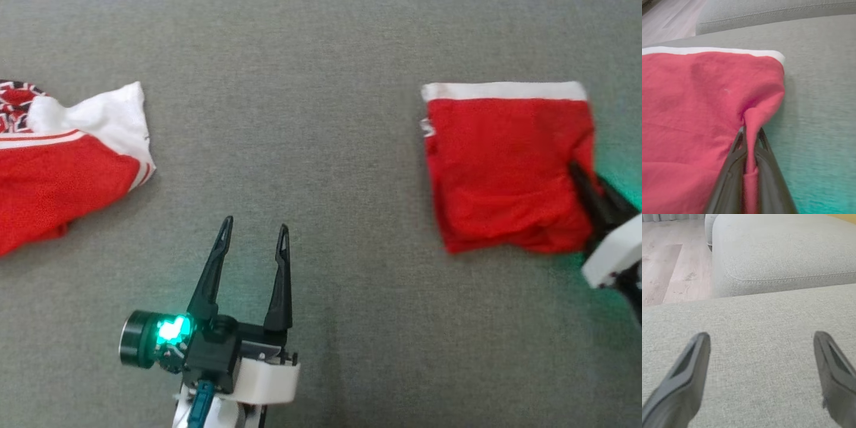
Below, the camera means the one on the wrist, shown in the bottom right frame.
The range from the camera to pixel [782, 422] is 18.3 cm.
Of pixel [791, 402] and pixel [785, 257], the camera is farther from pixel [785, 257].
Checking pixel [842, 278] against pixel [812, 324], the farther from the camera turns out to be pixel [842, 278].
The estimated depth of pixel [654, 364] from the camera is 24.9 cm.
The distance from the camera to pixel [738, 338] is 27.8 cm.
